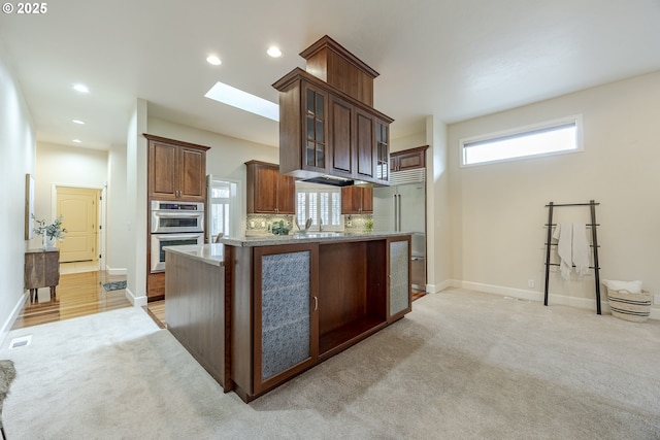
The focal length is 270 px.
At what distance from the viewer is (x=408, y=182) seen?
491 centimetres

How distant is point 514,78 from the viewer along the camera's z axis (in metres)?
3.49

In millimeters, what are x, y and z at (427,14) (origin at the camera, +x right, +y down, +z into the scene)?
(859, -1810, 2420)

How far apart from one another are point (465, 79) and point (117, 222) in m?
7.57

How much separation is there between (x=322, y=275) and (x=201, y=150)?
3.28m

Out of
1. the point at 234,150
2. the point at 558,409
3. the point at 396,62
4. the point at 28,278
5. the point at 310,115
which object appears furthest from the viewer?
the point at 234,150

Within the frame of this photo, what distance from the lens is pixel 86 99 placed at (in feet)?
13.1

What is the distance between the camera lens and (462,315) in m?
3.46

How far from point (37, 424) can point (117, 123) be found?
4.99 m

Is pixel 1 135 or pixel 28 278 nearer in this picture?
pixel 1 135

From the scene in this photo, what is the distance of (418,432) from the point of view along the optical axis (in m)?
1.54

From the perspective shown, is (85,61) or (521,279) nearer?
(85,61)

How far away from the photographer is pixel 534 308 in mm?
3762

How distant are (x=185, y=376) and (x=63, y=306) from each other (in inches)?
121

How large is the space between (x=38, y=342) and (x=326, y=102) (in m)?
3.63

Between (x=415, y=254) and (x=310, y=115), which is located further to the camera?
(x=415, y=254)

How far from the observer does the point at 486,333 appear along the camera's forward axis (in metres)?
2.92

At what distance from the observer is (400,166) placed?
506 centimetres

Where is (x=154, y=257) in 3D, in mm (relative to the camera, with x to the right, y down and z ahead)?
(-2581, 545, 4027)

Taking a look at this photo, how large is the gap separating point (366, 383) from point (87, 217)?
28.6ft

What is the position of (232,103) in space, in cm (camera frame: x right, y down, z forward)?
(-150, -179, 421)

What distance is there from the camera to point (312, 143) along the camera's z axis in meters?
2.64

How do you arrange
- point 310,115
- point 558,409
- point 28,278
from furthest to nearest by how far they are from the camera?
1. point 28,278
2. point 310,115
3. point 558,409
